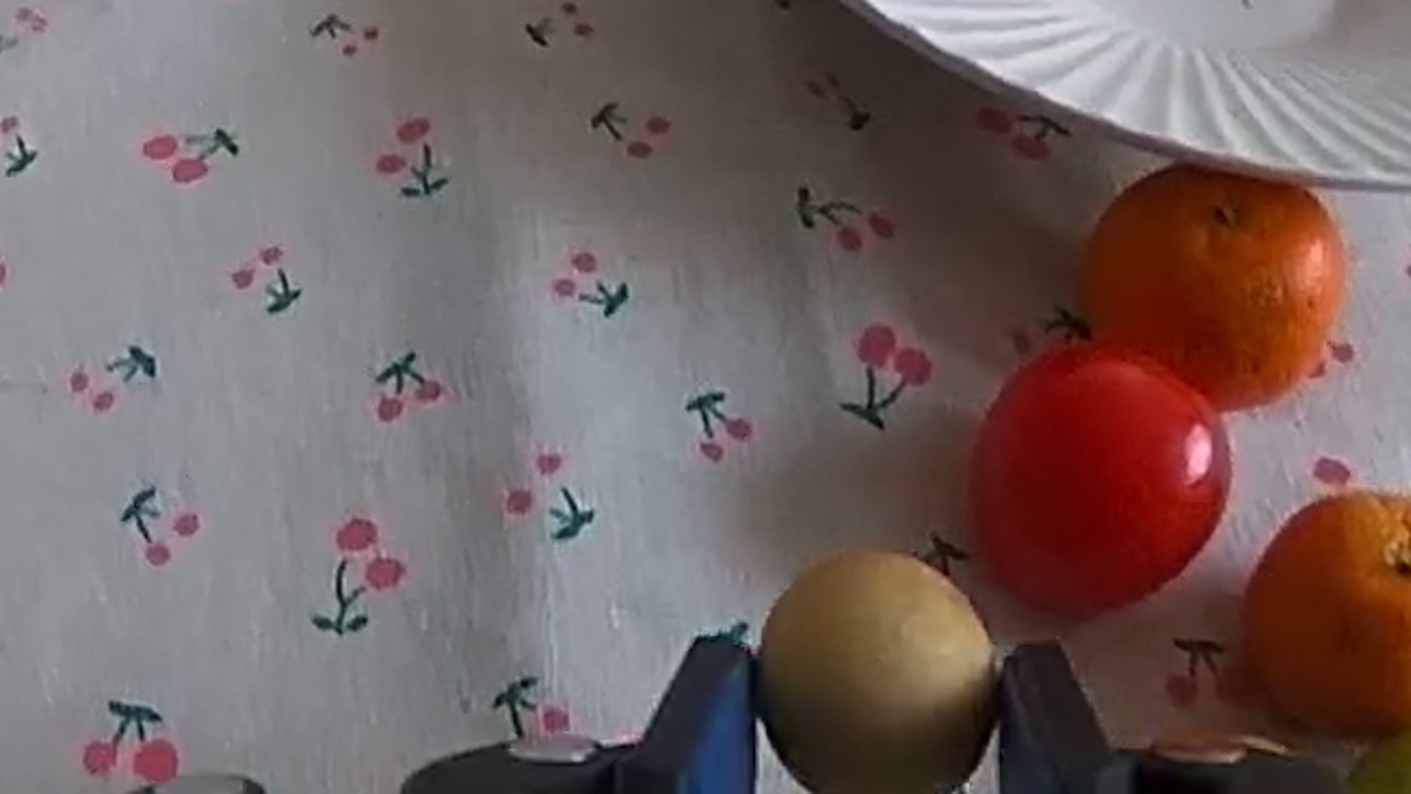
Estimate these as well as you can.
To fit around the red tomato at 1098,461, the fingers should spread 3.6 cm.
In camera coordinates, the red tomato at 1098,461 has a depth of 22.2 cm.
